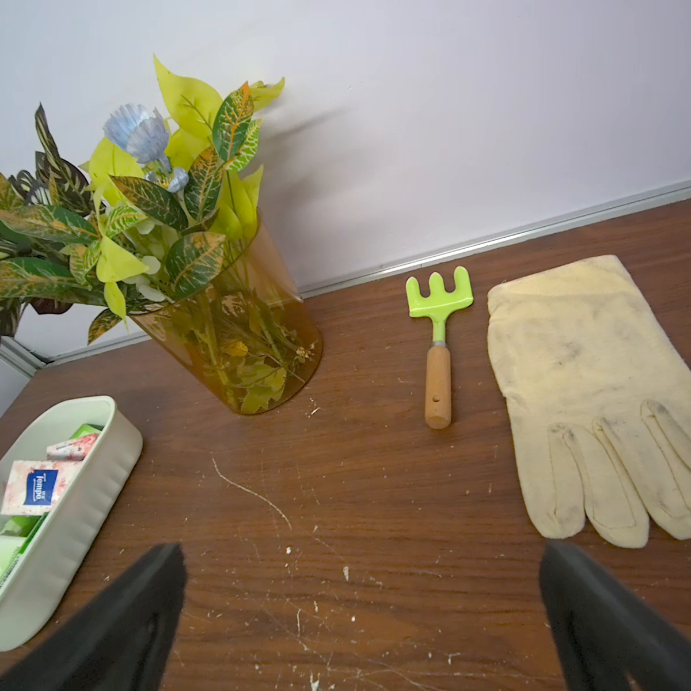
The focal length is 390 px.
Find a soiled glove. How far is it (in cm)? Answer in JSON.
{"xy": [600, 395], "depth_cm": 30.4}
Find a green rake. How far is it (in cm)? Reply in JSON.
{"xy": [439, 335], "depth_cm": 41.4}
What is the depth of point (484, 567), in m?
0.269
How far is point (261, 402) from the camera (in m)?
0.452
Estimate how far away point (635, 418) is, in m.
0.282
